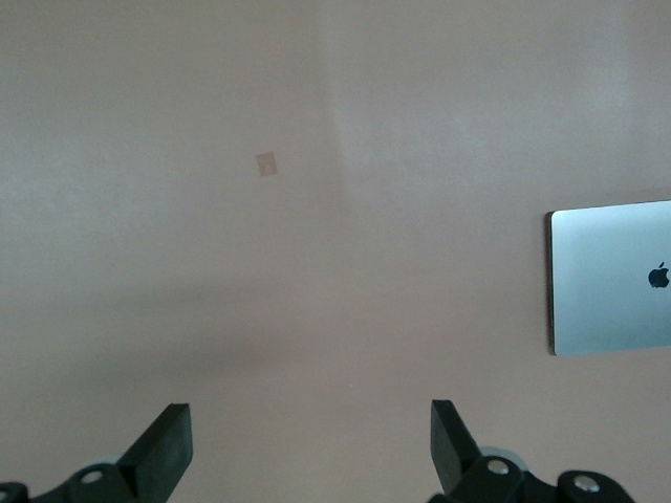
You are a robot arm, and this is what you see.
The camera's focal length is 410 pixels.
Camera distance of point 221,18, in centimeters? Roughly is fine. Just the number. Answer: 52
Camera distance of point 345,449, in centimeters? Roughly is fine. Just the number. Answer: 60
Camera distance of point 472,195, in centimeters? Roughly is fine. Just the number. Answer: 56
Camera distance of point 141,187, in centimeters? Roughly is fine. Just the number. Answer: 54
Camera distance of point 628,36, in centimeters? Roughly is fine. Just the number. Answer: 54
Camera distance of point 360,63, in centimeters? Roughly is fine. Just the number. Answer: 54
